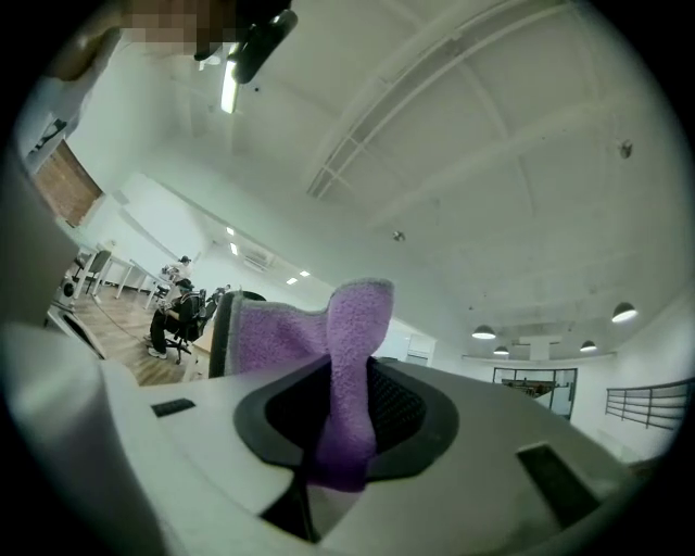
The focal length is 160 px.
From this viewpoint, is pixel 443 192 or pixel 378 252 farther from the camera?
pixel 378 252

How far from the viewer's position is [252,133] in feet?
6.142

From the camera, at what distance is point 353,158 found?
6.349ft

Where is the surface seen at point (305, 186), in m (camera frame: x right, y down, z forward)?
(-0.771, -1.542, 2.619)

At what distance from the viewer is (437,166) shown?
1.820 metres

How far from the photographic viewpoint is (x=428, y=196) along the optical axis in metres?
2.226

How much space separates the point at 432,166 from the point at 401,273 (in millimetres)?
2246

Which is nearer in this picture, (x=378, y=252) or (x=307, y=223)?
(x=307, y=223)

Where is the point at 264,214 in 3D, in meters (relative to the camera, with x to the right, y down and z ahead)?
(-1.357, -0.949, 2.350)

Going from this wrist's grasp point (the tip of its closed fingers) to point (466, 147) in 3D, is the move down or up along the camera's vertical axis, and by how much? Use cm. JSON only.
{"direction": "up", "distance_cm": 160.8}

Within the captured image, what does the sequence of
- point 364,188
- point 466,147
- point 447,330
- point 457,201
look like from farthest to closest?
1. point 447,330
2. point 364,188
3. point 457,201
4. point 466,147

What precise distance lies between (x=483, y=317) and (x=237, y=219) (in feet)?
20.560

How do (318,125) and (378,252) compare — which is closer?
(318,125)

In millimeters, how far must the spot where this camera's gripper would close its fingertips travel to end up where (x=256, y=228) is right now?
2696

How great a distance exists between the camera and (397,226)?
2933 millimetres

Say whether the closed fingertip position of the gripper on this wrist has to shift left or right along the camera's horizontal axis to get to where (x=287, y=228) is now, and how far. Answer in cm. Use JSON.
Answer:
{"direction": "left", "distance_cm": 101.5}

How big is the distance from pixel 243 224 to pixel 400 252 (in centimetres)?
304.1

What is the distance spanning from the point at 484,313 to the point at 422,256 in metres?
2.728

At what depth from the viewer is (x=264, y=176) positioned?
2383 millimetres

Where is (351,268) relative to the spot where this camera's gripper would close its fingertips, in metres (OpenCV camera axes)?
(0.038, -0.152, 2.953)

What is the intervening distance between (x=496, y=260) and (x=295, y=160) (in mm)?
4010

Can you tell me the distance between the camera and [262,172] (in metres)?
2.366

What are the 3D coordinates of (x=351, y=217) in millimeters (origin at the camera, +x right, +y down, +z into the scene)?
(32, -1110, 3119)

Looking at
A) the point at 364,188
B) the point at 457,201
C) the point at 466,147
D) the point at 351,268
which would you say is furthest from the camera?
the point at 351,268

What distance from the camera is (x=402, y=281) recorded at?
3.582 m

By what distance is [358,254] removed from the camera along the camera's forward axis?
10.320ft

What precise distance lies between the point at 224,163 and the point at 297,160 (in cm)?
126.9
